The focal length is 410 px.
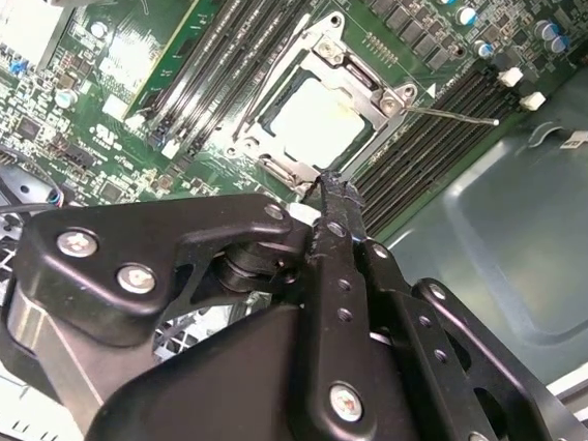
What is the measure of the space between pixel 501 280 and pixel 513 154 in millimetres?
85

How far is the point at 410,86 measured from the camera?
0.745 ft

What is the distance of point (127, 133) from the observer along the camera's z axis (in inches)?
9.74

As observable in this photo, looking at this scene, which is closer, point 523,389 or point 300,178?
point 523,389

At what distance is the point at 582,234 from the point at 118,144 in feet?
0.815

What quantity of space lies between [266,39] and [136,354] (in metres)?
0.189

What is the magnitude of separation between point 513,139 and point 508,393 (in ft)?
0.619

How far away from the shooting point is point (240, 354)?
0.229 ft

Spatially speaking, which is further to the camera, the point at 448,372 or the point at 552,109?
the point at 552,109

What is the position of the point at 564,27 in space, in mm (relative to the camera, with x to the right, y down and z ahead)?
(142, -101, 211)

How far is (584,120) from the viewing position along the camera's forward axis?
0.659 feet

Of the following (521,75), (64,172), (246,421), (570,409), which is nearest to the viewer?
(246,421)

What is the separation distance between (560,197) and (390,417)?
169 mm

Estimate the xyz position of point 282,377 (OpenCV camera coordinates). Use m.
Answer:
(-0.002, 0.027, 0.069)

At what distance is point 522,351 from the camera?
157 millimetres

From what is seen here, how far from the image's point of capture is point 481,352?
0.328ft

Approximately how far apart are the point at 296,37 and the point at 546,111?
0.145 m

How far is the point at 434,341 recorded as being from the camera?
8.6cm

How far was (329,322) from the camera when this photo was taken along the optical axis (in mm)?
78

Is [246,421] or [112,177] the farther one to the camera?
[112,177]

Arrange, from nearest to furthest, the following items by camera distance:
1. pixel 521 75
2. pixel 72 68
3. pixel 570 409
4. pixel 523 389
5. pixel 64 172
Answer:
pixel 523 389
pixel 570 409
pixel 521 75
pixel 72 68
pixel 64 172

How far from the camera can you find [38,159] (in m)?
0.258

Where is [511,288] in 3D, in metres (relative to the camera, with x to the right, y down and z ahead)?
(0.098, 0.031, 0.182)
